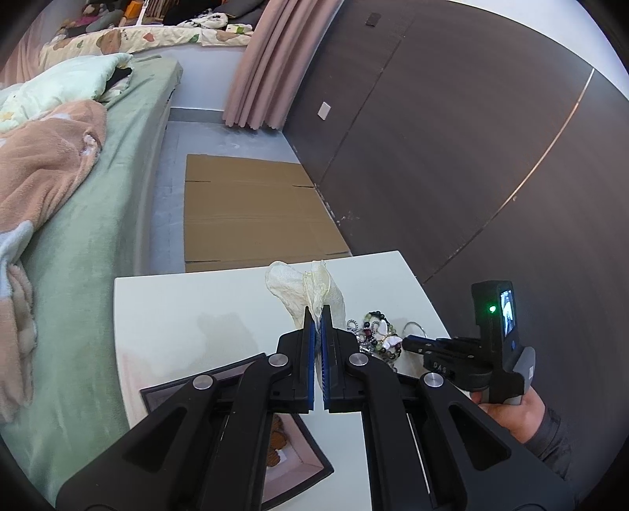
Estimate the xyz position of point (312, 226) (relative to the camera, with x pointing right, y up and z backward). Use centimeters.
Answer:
(-0.7, 11.8, -109.8)

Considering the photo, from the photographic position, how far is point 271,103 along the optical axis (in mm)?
1370

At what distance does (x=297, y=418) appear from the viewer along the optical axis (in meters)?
0.154

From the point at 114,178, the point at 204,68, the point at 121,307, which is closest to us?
the point at 121,307

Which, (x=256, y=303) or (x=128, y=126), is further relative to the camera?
(x=128, y=126)

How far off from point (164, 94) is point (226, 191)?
20.68 inches

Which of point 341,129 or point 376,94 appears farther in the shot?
point 341,129

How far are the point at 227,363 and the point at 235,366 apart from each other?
5.5 cm

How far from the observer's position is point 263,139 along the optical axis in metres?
1.488

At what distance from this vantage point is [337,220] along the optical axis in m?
1.163

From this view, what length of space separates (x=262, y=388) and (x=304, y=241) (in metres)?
0.958

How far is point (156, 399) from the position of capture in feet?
0.401

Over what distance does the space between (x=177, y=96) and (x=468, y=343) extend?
1.759 metres

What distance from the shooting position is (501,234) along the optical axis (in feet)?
1.739

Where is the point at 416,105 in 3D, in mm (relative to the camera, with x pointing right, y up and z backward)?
(379, 546, -720)

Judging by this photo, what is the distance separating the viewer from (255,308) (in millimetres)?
257

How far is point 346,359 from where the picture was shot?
0.257ft

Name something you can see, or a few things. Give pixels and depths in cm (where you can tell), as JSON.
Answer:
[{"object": "green bed", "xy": [79, 236]}, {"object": "cream cloth", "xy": [303, 287], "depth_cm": 12.8}, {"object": "dark panelled wall", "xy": [472, 157], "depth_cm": 58.2}, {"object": "open black jewelry box", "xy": [291, 444], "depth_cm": 16.9}]
